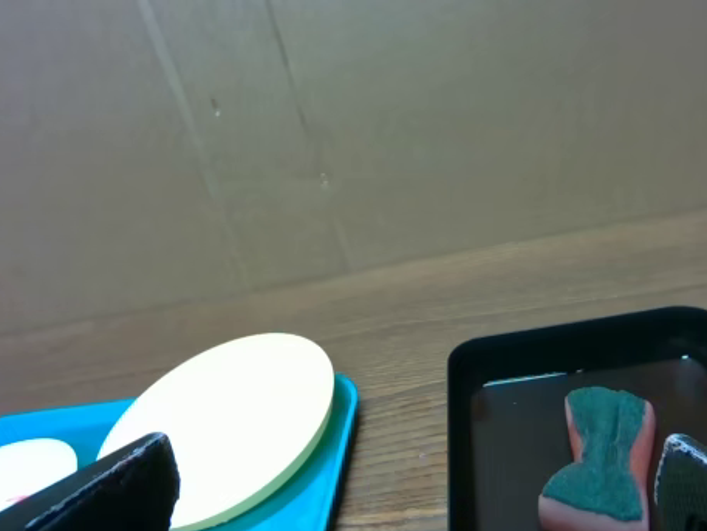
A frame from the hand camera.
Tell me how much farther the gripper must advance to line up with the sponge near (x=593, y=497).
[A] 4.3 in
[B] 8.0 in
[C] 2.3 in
[A]

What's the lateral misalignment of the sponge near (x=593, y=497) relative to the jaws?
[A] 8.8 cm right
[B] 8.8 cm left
[A]

